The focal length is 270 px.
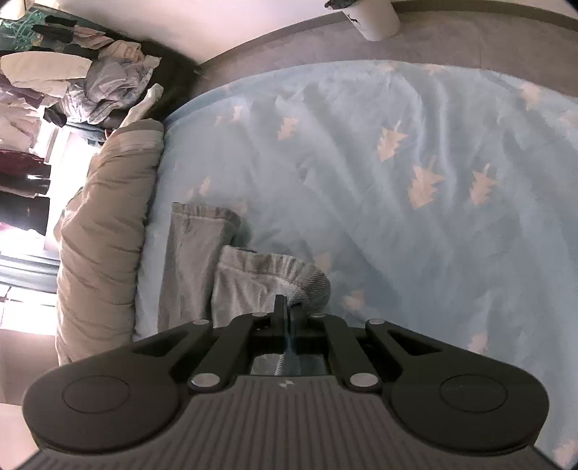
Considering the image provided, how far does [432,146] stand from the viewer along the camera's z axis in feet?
0.640

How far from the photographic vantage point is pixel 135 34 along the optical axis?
127.3cm

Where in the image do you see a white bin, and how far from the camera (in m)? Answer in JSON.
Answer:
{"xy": [375, 18], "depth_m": 0.700}

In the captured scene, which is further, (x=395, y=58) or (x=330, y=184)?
(x=395, y=58)

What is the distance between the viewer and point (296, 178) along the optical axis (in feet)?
0.940

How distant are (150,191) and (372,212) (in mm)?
509

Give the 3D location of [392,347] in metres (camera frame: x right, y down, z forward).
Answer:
(0.030, 0.032, 0.068)

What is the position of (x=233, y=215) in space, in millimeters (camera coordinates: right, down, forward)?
(-65, -22, 314)

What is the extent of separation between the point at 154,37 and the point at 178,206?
1.835 m

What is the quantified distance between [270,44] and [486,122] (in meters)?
1.527

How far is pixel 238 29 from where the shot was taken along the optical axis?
1229mm

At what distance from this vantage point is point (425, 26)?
0.683 metres

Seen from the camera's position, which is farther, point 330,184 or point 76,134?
point 76,134

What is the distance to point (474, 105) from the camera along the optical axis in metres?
0.169

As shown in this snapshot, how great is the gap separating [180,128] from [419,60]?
81.1 centimetres

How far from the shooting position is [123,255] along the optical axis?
51.1 cm

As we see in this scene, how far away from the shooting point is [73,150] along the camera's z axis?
168.8 centimetres

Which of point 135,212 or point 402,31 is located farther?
point 402,31

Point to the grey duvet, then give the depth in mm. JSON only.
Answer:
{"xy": [105, 224], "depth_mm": 477}
